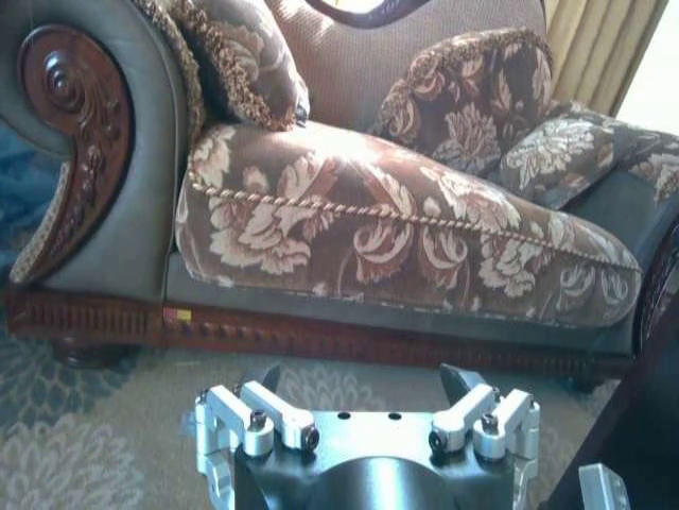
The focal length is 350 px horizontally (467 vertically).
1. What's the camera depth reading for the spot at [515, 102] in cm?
145.2 cm
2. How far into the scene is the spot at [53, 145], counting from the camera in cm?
58.5 cm
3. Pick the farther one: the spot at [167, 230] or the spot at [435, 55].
the spot at [435, 55]
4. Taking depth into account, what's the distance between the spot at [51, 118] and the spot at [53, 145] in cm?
3.7 cm
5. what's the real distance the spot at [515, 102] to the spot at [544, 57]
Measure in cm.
21.6 cm
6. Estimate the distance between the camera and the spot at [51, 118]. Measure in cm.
56.5 cm
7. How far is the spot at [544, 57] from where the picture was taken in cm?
148.5 cm
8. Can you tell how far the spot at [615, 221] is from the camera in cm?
115.5 cm
